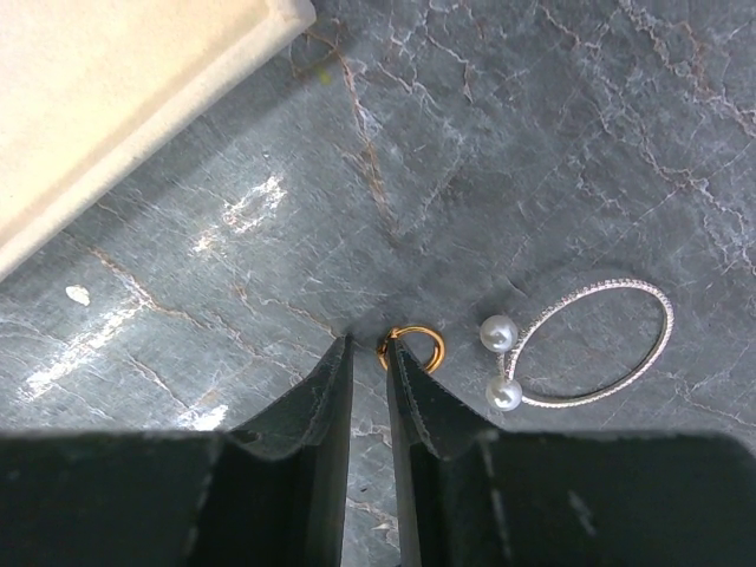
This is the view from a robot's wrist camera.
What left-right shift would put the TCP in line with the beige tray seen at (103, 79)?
left 6.0 centimetres
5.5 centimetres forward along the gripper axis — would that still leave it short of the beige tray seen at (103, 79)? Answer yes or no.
no
